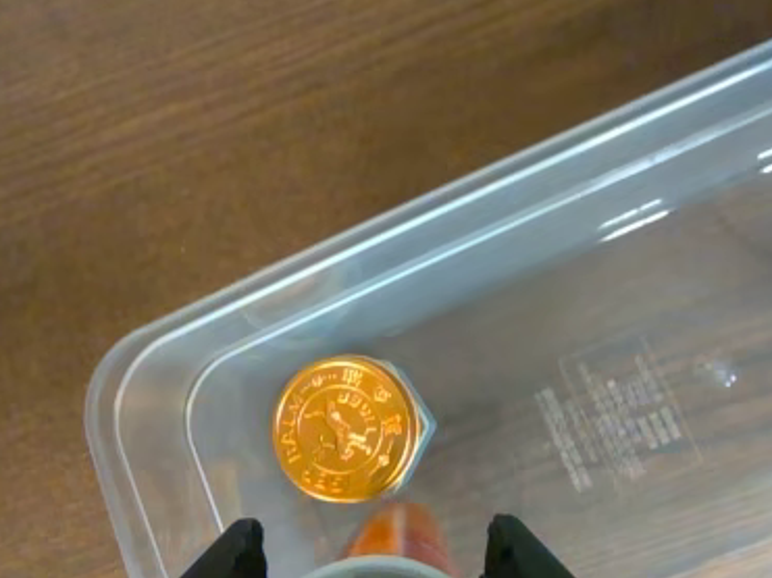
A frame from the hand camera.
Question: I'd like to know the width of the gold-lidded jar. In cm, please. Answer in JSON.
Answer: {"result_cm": 4.0}

